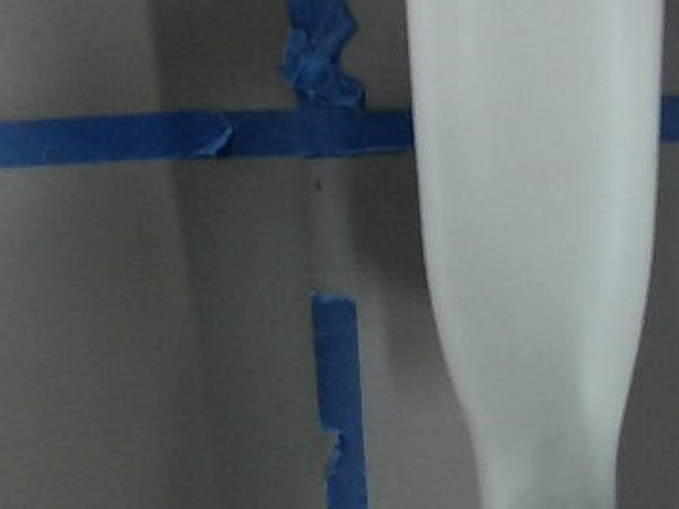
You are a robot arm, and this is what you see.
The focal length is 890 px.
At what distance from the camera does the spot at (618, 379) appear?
I'd estimate 14.5 cm.
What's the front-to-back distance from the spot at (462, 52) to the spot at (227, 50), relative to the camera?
It's 5.6 cm farther away.
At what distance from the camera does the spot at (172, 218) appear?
Somewhere near 19.8 cm.
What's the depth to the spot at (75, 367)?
I'd say 21.0 cm.
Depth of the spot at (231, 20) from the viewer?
Close to 18.5 cm.
